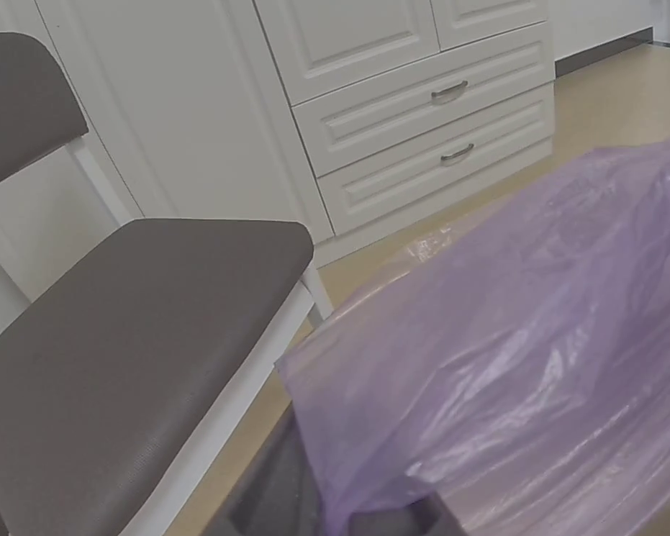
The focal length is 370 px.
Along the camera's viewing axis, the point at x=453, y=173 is 1003mm out.
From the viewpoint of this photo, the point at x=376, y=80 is 774mm away.
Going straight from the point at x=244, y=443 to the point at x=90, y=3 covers 894mm.
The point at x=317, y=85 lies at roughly 743mm from the camera.
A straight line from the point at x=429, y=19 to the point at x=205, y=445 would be 911mm long.
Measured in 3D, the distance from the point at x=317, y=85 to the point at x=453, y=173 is 477mm.
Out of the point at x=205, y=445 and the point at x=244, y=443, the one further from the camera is the point at x=244, y=443.
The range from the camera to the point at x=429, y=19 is 734mm.
